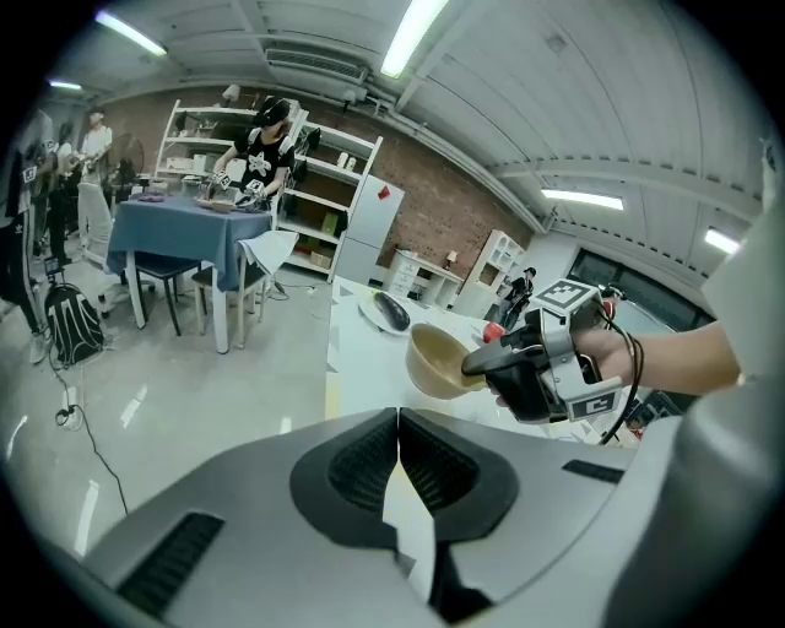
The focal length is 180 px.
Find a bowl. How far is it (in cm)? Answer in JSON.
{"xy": [440, 359], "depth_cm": 27.0}
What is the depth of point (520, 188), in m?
2.63
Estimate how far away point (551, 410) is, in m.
0.15
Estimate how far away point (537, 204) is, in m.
2.79
